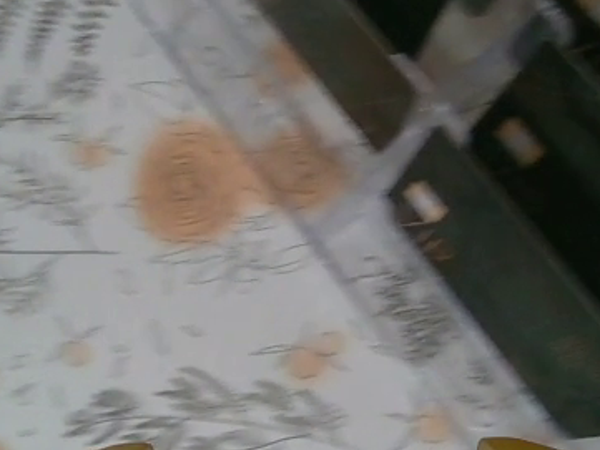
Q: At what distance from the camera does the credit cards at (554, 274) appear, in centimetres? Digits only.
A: 14.4
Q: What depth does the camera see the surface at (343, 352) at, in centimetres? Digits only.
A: 22.4
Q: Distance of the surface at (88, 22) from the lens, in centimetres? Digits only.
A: 25.6
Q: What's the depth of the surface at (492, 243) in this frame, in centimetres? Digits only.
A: 16.0
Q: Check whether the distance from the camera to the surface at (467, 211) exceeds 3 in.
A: Yes.
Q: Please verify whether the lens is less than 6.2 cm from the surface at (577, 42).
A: No.
